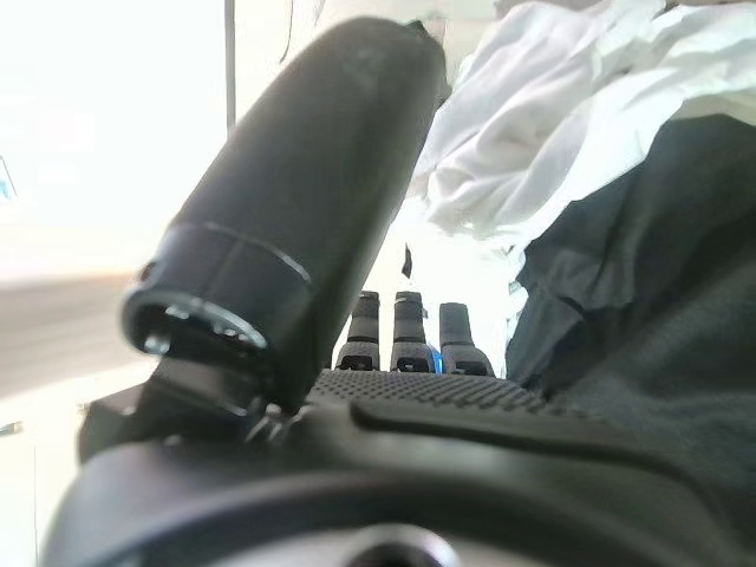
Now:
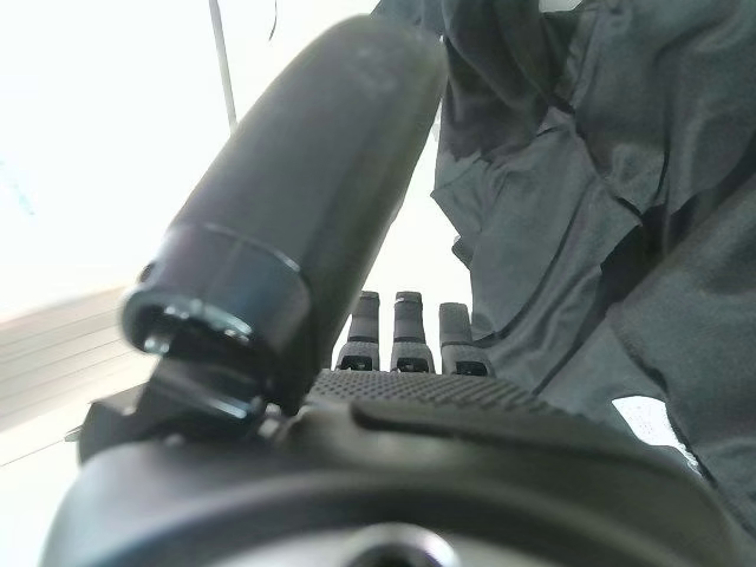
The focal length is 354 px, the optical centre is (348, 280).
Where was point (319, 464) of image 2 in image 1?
on the gripper
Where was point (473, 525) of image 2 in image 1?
on the gripper
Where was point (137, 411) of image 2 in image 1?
on the gripper
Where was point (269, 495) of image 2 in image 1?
on the gripper
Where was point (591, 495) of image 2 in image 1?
on the gripper
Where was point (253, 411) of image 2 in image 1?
on the gripper
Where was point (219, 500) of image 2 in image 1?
on the gripper
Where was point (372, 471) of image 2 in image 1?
on the gripper
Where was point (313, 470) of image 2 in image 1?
on the gripper
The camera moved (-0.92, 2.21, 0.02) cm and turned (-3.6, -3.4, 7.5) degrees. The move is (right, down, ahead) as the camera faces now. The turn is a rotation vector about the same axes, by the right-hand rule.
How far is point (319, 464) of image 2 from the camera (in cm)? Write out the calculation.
In image 1: it moves with the camera, so can't triangulate
Depth by eye ≈ 4.6 cm
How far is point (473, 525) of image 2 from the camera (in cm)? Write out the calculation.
In image 1: it moves with the camera, so can't triangulate
Depth by eye ≈ 4.2 cm
